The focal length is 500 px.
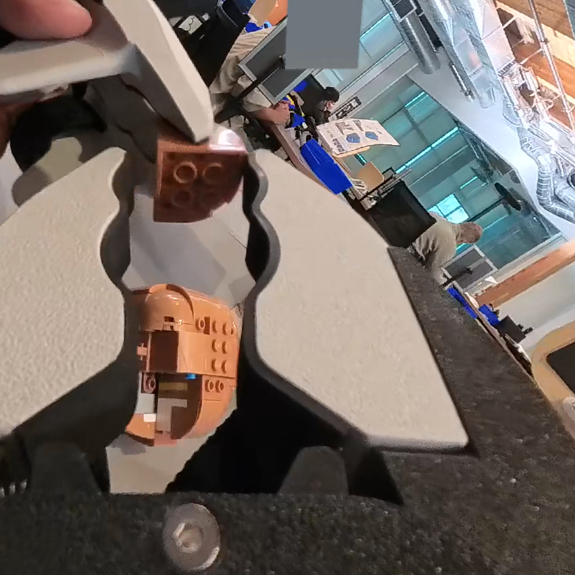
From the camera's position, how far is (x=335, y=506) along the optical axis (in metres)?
0.060

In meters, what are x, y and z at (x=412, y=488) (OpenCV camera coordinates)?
(0.013, 0.022, 0.068)

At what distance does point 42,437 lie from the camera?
0.210 ft

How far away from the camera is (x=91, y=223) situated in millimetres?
92

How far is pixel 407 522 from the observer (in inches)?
2.40

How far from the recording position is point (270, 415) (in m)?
0.078

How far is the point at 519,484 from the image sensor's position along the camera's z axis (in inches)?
2.81

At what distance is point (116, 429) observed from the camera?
3.13 inches

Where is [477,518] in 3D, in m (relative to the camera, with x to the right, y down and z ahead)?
(0.019, 0.024, 0.067)

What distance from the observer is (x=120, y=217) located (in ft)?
0.315

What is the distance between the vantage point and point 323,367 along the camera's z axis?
0.078 m

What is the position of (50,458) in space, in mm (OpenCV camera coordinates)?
(-29, 20, 60)
